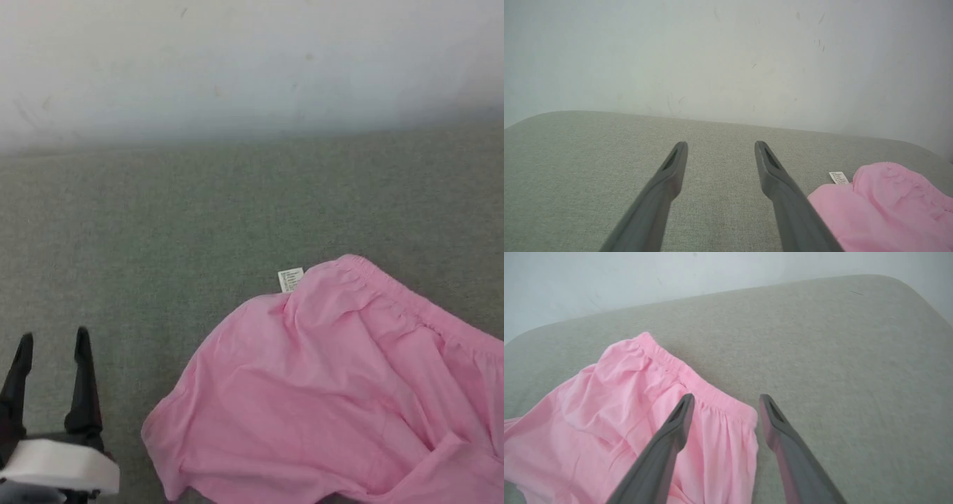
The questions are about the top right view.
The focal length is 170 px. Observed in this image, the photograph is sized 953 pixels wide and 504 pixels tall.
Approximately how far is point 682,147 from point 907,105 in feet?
2.664

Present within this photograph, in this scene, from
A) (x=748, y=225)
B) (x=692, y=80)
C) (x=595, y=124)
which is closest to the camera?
(x=748, y=225)

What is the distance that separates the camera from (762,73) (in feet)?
1.634

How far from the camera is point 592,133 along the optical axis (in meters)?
0.312

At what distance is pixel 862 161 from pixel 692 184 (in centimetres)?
32.8

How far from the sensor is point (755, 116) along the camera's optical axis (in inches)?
22.53

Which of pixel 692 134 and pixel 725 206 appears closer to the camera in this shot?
pixel 725 206

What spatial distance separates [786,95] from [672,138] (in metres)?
0.375

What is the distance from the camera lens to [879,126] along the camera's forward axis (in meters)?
0.614

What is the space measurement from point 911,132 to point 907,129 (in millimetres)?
28

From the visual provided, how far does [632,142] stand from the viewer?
29.8 cm

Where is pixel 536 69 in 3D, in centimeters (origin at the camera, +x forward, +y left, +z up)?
(46.5, 53.4, 14.9)

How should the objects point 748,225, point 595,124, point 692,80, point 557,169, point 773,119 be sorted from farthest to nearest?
point 773,119 > point 692,80 > point 595,124 > point 557,169 > point 748,225

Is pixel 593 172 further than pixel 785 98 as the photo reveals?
No

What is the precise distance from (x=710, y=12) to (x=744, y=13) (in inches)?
3.24

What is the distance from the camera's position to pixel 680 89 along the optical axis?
0.515 m

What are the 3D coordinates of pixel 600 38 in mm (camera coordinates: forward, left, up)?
(435, 322, 215)

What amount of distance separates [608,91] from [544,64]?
179 millimetres

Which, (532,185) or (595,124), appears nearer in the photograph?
(532,185)

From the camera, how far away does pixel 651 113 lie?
0.551 metres

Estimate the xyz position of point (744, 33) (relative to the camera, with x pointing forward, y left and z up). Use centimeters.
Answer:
(44.1, -4.7, 22.6)

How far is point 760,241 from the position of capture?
17.7 centimetres

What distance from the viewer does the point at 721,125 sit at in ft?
1.324
